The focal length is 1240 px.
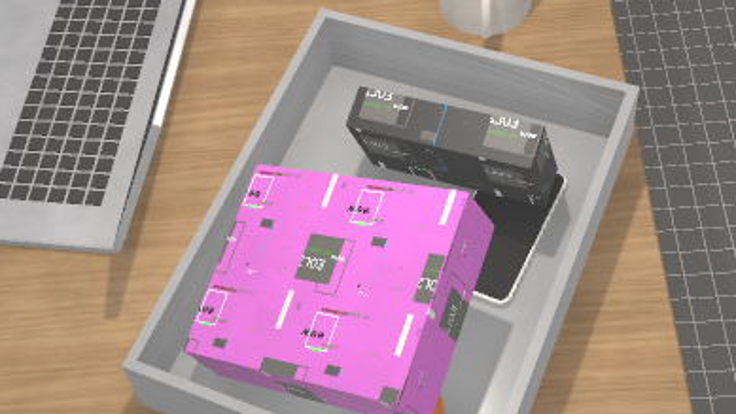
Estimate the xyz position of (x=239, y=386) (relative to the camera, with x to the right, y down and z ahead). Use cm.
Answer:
(-10.8, 15.1, 104.8)

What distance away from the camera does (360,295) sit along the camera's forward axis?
943 millimetres

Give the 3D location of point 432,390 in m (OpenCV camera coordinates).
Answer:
(0.047, 0.135, 0.934)

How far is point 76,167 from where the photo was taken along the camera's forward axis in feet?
3.85

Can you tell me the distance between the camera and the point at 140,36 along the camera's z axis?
4.129 feet

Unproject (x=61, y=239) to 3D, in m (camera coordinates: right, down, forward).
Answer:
(-0.283, 0.030, 1.130)

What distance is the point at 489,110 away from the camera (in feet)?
3.89

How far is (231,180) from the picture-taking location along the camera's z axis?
1.07m

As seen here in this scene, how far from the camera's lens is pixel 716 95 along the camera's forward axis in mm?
2196

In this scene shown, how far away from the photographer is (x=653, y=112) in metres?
2.19

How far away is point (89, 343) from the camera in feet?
3.55

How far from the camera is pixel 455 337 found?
3.134 ft
